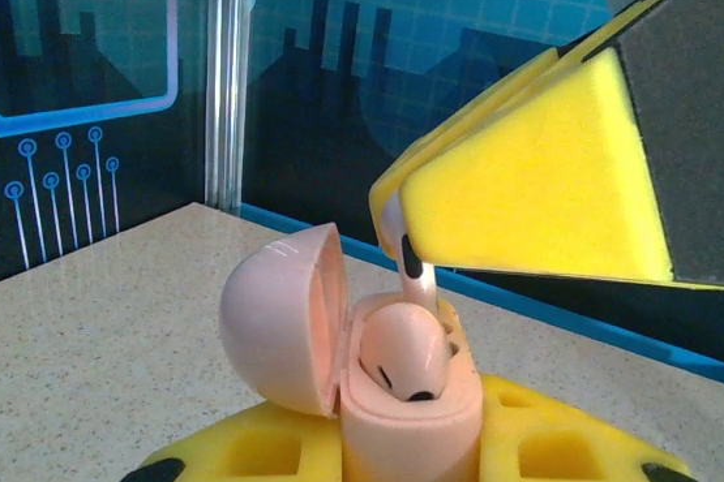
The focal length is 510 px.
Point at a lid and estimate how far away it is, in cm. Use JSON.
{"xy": [286, 296], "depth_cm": 6.7}
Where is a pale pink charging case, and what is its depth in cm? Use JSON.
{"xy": [291, 332], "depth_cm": 6.4}
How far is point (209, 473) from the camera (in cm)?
6.1
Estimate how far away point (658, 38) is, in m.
0.074
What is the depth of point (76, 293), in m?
0.492
